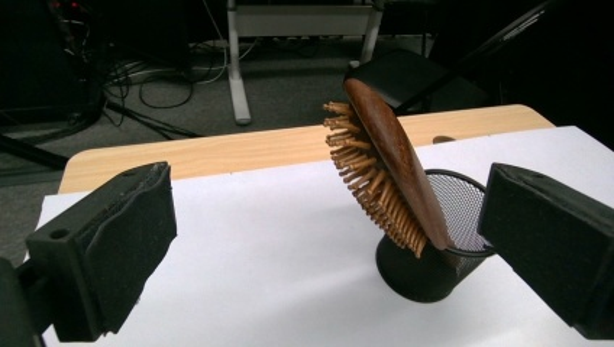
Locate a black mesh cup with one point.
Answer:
(435, 245)

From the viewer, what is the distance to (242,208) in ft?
1.168

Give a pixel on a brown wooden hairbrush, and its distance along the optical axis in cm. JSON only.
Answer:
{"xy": [388, 174], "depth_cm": 15.7}

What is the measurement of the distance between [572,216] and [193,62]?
1998 millimetres

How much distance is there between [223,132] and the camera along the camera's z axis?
56.68 inches

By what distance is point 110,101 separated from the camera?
1.457 metres

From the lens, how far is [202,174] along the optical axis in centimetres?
41.1

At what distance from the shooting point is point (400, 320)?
0.945 feet

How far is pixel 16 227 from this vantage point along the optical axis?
1.015m

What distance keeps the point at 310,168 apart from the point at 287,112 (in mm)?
1221

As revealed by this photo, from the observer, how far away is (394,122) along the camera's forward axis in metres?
0.152

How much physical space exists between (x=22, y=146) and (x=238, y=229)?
1.131 m

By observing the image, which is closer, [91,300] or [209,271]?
[91,300]

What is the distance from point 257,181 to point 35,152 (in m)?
1.102

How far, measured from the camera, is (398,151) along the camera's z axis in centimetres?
14.2

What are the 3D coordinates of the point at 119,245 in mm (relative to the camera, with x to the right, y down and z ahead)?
(-40, 15, 67)

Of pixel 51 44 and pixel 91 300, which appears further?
pixel 51 44

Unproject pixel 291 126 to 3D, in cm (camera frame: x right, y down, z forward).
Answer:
(-7.3, -22.7, 151.6)

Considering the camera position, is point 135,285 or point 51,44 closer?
point 135,285
